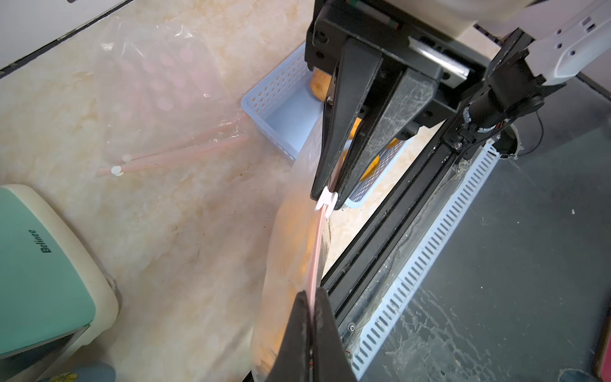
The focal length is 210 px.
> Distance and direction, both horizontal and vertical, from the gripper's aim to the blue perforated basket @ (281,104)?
5.5 cm left / 2.5 cm up.
